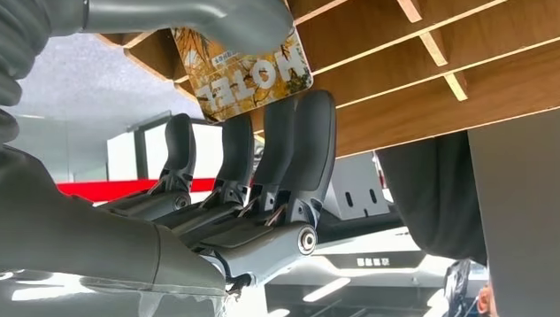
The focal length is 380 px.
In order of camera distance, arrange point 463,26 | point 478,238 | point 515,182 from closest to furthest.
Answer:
point 463,26 → point 515,182 → point 478,238

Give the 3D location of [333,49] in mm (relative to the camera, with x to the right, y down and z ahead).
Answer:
(19, -39, 137)

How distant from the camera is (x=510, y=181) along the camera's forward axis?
20.6cm

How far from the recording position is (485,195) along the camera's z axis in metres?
0.21

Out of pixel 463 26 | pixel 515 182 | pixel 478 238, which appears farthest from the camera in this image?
pixel 478 238

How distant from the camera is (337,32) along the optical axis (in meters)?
0.14

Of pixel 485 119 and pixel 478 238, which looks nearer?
pixel 485 119

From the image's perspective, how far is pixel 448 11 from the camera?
0.367 ft

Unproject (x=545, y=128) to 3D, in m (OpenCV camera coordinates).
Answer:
(0.138, -0.016, 0.198)

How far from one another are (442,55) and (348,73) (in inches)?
1.55

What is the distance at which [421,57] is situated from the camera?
0.462 feet

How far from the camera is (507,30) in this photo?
125mm

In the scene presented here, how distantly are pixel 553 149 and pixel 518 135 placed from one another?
0.02 m

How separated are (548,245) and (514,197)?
2.8 centimetres

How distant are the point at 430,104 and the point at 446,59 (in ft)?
0.11

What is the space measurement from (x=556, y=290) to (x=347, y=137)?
0.13m

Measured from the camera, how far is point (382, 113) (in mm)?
175

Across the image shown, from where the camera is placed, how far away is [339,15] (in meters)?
0.14

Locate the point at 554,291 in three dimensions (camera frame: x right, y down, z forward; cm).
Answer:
(13.5, 6.6, 18.8)

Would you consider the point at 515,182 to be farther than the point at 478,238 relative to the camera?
No

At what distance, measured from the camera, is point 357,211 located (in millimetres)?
1190

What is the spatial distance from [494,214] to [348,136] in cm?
9.8
